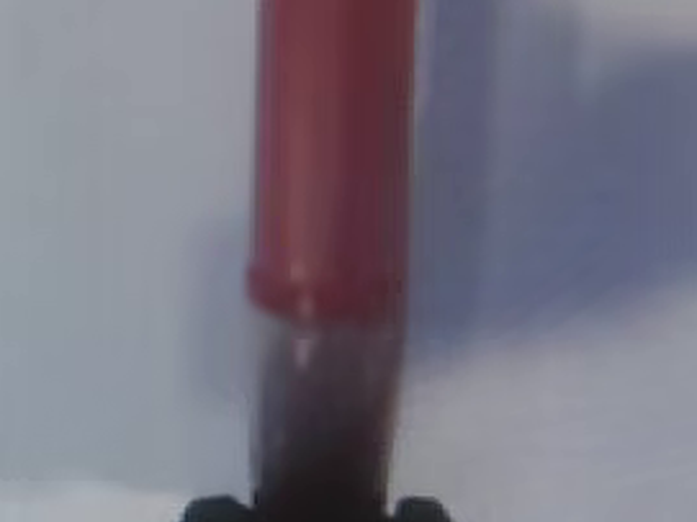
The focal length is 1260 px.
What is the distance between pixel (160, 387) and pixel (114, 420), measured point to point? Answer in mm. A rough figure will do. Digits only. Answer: 6
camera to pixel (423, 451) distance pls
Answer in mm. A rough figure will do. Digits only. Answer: 141
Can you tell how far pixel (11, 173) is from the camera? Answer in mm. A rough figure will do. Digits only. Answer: 131
